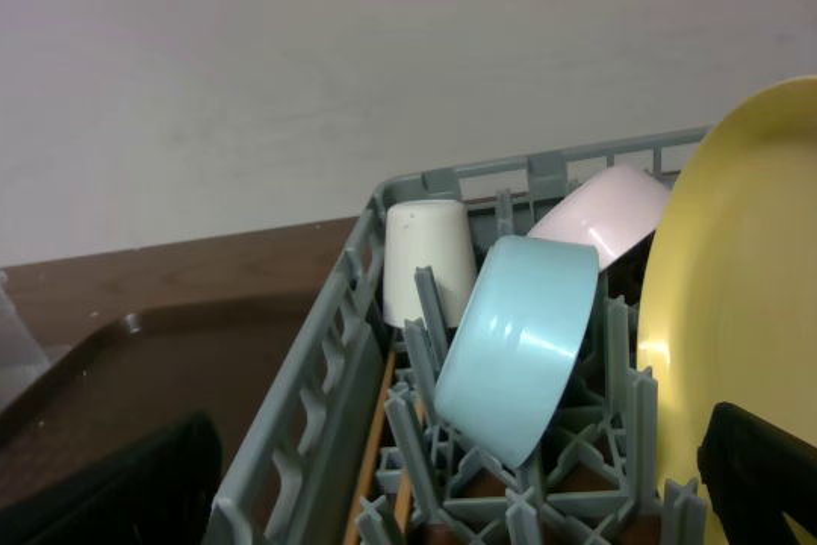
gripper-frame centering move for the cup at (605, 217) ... 89 mm to the right, 20 mm down
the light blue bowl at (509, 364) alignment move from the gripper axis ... 23 mm to the right, 50 mm down
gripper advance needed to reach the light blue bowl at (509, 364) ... 99 mm
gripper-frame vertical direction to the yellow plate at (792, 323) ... down
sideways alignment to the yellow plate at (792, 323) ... 132 mm to the right
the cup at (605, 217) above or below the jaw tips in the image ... above
